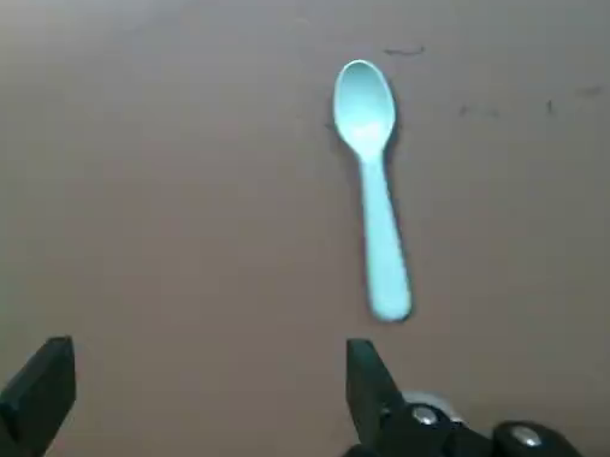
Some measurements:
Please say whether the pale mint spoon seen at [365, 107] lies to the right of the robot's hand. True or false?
true
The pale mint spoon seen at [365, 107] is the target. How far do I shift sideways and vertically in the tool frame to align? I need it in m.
0.079 m right, then 0.083 m up
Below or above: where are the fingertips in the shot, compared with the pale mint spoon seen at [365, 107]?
below
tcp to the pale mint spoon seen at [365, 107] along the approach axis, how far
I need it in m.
approximately 0.119 m
